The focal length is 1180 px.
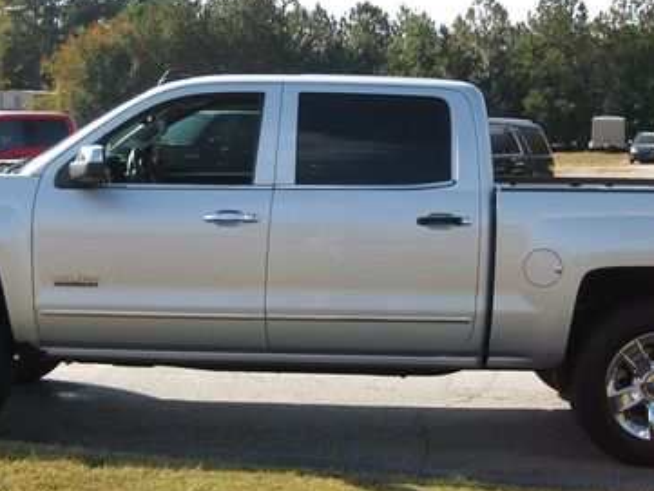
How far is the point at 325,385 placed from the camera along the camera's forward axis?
832cm

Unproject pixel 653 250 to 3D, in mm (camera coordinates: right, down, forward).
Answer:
(1657, 27, 6012)

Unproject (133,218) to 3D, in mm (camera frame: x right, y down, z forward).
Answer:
(-1000, -141, 6106)

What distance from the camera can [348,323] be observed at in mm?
6086

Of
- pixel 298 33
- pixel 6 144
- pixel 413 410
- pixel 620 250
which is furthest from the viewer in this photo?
pixel 298 33

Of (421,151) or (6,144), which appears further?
(6,144)

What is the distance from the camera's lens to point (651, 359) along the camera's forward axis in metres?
6.19

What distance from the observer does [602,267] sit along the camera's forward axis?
6038 mm

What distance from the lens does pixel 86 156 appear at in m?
6.00

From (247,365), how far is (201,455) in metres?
0.56

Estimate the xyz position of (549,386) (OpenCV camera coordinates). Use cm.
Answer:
(151, 95, 803)

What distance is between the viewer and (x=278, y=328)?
20.1 ft

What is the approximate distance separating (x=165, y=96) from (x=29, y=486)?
7.50 feet

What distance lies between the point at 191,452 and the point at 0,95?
208 ft

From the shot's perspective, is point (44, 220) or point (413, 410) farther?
point (413, 410)

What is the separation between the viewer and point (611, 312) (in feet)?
20.5

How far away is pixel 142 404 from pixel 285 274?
1.98m

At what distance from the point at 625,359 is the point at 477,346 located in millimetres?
770

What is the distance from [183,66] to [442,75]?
2013cm

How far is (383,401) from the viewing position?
784 cm

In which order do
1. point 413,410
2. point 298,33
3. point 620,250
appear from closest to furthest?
point 620,250
point 413,410
point 298,33

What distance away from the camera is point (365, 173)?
6.18m

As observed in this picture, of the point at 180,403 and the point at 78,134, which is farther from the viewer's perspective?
the point at 180,403
